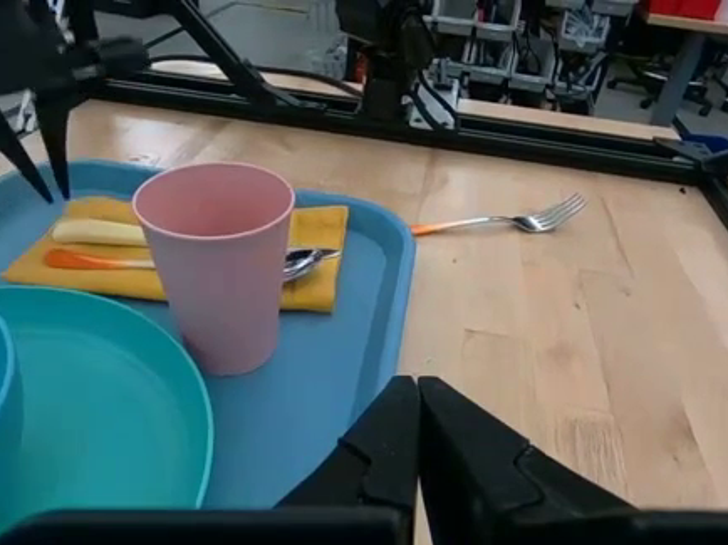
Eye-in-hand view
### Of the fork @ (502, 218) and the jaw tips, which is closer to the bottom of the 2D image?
The jaw tips

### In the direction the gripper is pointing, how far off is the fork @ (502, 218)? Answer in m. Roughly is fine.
~0.41 meters

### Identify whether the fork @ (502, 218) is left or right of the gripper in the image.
Right

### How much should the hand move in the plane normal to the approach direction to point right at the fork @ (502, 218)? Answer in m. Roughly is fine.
Right: 0.12 meters, then down: 0.04 meters

